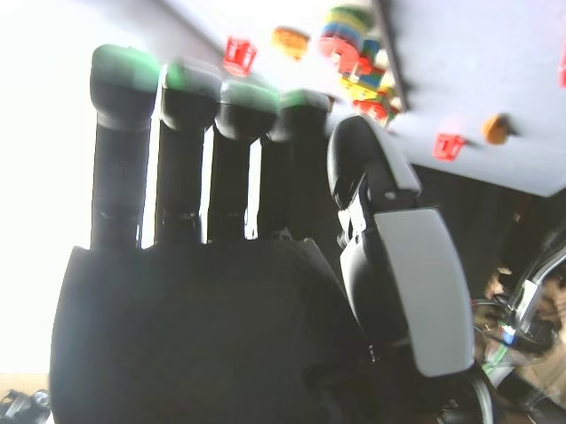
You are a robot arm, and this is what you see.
camera-to-point at (323, 58) distance (centimetres) ... 42
nearest pick (the point at (342, 23), the point at (402, 100)) ... point at (342, 23)
deeper of the point at (482, 32) and the point at (490, 66) ... point at (490, 66)
viewer distance to the point at (490, 14) (centimetres) ... 24
depth of the point at (527, 296) (centimetres) ... 44
Euclidean distance the point at (402, 100) to the point at (490, 14) (centimetres) ... 22
real distance the point at (527, 296) to the point at (490, 66) (centimetres) ... 37
